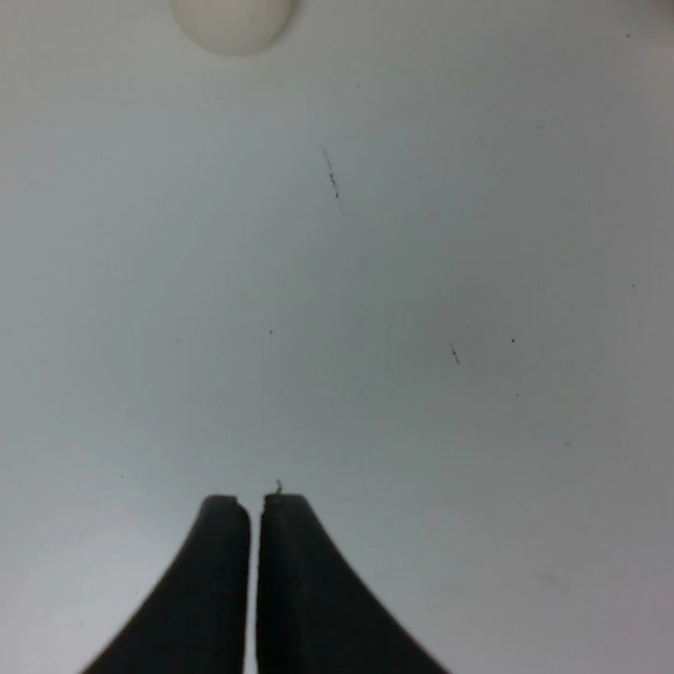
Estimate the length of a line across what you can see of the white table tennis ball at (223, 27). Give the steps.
Real size ≈ 3.3 cm
Edge pixels: (181, 27), (282, 27)
Size in the image = 282 - 181 = 101 px
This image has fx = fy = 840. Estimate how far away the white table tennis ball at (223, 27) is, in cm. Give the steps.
Depth = focal length × real size / size in the image = 840 × 3.3 / 101 = 27.4 cm
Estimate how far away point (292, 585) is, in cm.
9.0
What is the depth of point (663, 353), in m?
0.274
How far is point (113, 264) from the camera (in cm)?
28.3
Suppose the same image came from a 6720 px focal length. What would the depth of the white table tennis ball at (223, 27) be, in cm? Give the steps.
Depth = focal length × real size / size in the image = 6720 × 3.3 / 101 = 219.6 cm
